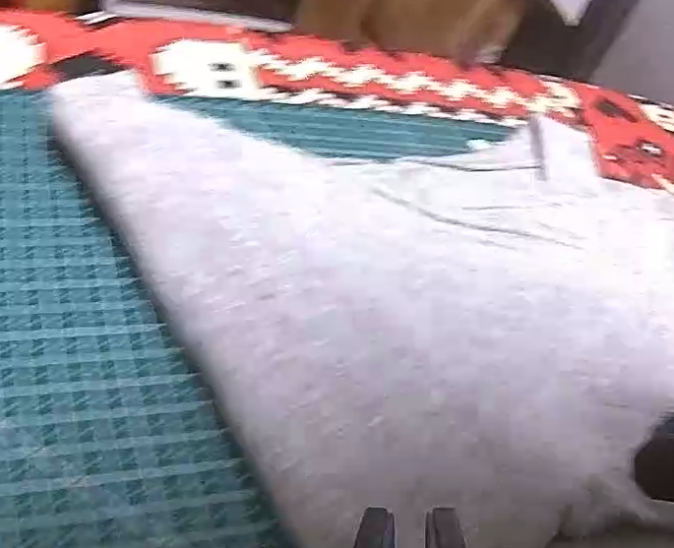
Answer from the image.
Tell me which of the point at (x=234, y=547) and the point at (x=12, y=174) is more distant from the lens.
the point at (x=12, y=174)

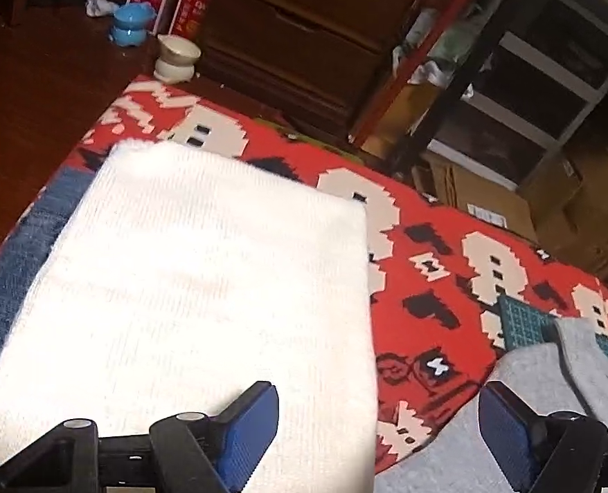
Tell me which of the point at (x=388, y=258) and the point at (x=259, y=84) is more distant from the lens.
the point at (x=259, y=84)

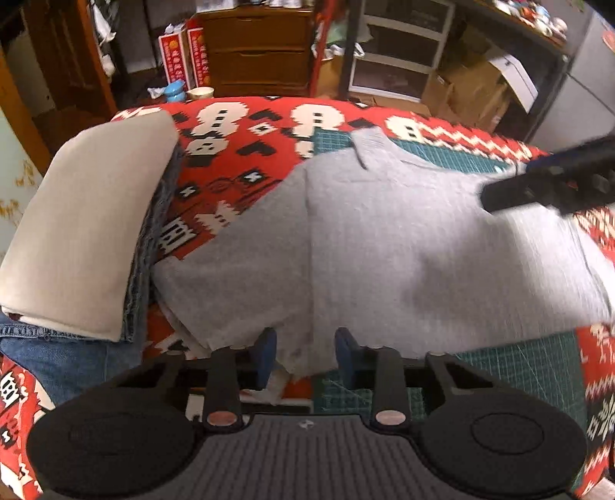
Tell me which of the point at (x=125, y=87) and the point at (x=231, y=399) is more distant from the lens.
the point at (x=125, y=87)

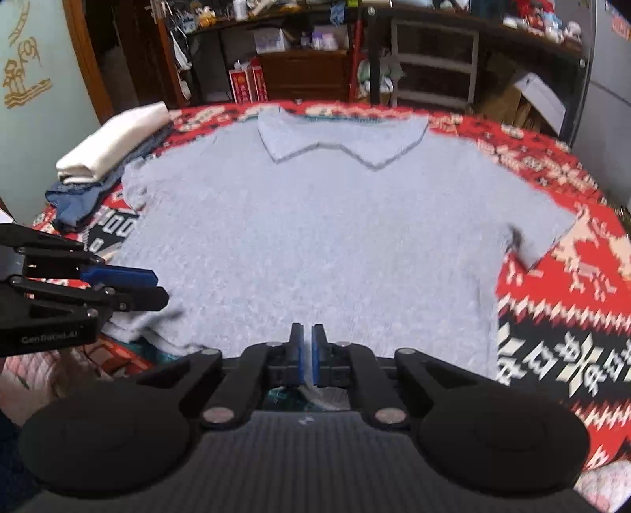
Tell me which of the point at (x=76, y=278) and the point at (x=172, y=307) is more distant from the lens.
the point at (x=172, y=307)

